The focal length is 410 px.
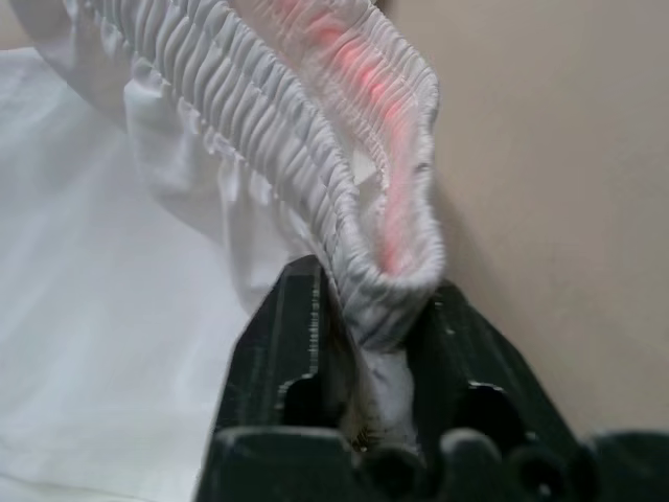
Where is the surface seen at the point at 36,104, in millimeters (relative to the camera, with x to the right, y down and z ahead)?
(-159, -78, 219)

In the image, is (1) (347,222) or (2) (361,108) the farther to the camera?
(2) (361,108)

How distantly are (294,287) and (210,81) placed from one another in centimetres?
5.5

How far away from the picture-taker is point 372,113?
9.7cm

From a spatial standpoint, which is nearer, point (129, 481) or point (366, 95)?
point (366, 95)

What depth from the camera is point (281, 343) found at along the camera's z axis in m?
0.061

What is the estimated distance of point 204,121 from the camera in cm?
9.7

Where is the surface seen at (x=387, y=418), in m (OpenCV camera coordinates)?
(0.010, 0.030, 0.072)

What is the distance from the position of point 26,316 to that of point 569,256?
8.66 inches

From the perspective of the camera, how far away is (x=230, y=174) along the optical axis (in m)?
0.101

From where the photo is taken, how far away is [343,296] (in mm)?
70

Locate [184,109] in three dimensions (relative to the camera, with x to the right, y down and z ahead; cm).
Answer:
(-3.6, -3.4, 10.0)

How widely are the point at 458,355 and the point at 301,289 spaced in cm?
2.6

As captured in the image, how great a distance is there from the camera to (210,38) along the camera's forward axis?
0.091m

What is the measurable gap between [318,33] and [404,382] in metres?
0.085

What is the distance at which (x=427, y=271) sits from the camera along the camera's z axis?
64 millimetres

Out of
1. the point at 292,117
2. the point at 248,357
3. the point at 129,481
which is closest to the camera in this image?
the point at 248,357

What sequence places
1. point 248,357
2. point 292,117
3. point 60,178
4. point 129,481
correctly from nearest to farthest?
point 248,357
point 292,117
point 129,481
point 60,178

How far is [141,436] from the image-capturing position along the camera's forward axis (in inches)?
5.59

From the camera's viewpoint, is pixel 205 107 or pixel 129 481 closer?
pixel 205 107

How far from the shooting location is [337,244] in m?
0.073

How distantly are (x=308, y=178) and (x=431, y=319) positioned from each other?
36mm
